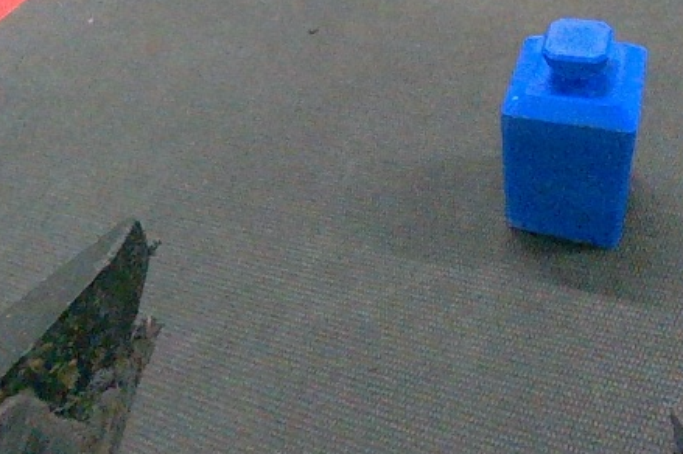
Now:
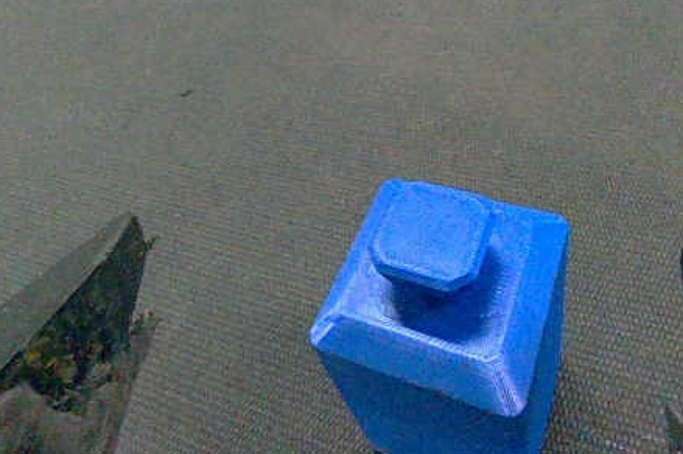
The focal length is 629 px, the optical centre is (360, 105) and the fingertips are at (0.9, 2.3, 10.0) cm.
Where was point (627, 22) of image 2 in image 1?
out of view
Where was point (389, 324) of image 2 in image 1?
[552, 95]
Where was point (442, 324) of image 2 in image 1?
[582, 93]
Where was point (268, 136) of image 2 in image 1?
[389, 57]
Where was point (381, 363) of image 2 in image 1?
[549, 115]
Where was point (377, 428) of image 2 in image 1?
[522, 193]
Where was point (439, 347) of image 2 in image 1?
[583, 102]
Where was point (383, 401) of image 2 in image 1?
[540, 157]
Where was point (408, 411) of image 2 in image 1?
[554, 159]
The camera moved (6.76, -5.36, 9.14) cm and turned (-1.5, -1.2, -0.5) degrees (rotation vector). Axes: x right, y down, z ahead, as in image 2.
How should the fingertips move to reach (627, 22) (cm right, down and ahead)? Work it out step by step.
Match in image 1: out of view, so can't triangulate
Estimated depth ≈ 29.6 cm
Right of the camera ≈ 12.7 cm
Down from the camera ≈ -4.0 cm
Offset = (right, down, depth) - fingertips = (12.7, -4.0, 29.6) - (0.9, 2.3, 10.0) = (11.8, -6.3, 19.6) cm
Is that point where the fingertips would close? no
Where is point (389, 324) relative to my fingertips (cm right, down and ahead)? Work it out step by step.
Match in image 1: (552, 95)
Lens distortion: small
Without the rotation = (552, 95) rotated by (1.5, 1.2, 0.5) degrees = (567, 80)
Disparity in y = 80 - 324 = -244 px
Pixels from centre = 80 - 105 = -25 px
Depth = (focal length × move down - pixels from centre × move ahead) / disparity = (629 × (-5.36) - (-25) × 9.14) / (-244) = (-3371.44 - (-228.5)) / (-244) = -3142.94 / (-244) = 12.9 cm
Right of the camera = (x - centre x) × depth / focal length = (389 - 360) × 12.9 / 629 = 0.6 cm
Down from the camera = (y - centre y) × depth / focal length = (324 - 105) × 12.9 / 629 = 4.5 cm
Offset = (right, down, depth) - fingertips = (0.6, 4.5, 12.9) - (0.9, 2.3, 10.0) = (-0.3, 2.2, 2.9) cm
Is that point where the fingertips would close? no
